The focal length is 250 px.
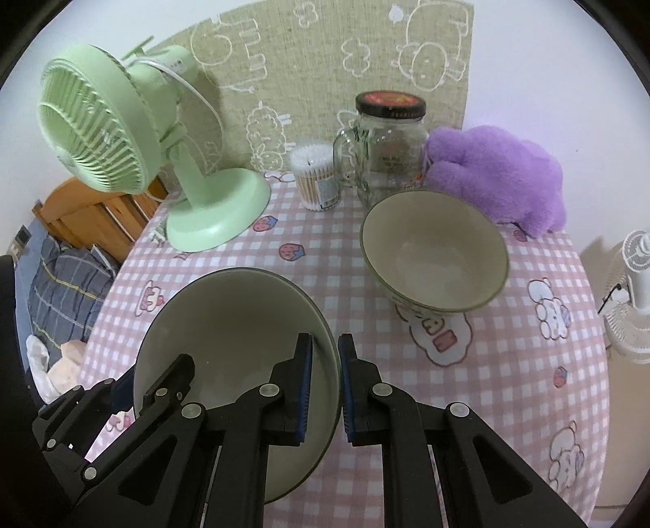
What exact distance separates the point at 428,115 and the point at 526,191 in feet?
0.531

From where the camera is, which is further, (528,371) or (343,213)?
(343,213)

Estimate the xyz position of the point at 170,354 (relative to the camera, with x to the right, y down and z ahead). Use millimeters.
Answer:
(-96, 48, 132)

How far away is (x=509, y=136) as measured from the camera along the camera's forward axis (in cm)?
21.1

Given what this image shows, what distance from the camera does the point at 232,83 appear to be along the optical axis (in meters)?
0.256

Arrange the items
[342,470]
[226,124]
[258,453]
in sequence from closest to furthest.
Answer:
[258,453]
[342,470]
[226,124]

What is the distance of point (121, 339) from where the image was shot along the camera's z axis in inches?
9.36

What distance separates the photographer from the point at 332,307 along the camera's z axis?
0.772ft

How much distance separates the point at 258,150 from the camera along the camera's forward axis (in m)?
0.356

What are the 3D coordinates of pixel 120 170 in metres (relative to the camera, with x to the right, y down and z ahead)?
(-0.184, -0.098, 0.156)

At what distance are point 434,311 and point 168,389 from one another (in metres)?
0.166

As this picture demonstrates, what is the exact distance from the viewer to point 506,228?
0.265 meters

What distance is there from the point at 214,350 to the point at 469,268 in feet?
0.707

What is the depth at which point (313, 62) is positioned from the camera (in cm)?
22.8

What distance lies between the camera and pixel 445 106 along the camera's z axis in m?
0.244

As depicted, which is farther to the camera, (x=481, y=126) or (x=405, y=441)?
(x=481, y=126)

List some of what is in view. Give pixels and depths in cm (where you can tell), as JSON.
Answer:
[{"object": "glass jar", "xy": [390, 146]}, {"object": "purple plush", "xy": [504, 175], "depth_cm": 21.9}]

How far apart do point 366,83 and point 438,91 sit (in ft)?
0.313
